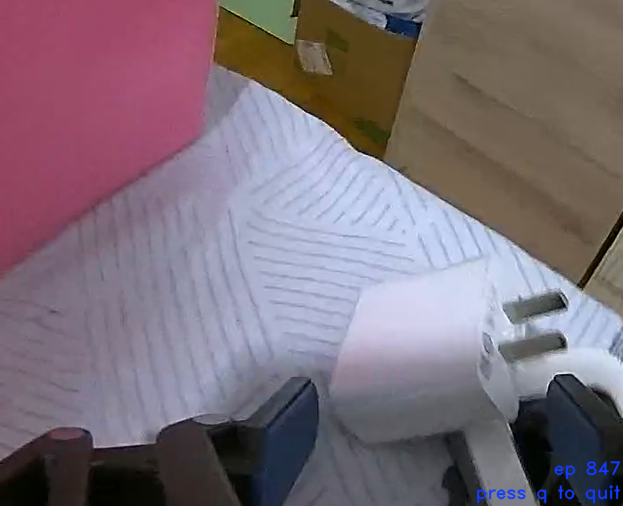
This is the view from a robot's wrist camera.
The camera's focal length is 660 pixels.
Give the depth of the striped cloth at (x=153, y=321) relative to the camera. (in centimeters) 18.3
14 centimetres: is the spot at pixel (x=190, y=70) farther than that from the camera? Yes
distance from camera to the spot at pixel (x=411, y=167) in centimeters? 127.1
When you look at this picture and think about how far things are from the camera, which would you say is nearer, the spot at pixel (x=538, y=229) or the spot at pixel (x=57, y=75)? spot at pixel (x=57, y=75)
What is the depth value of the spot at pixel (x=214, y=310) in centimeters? 18.9
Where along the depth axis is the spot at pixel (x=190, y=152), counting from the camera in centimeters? 22.8
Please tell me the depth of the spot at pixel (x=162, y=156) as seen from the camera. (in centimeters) 21.8
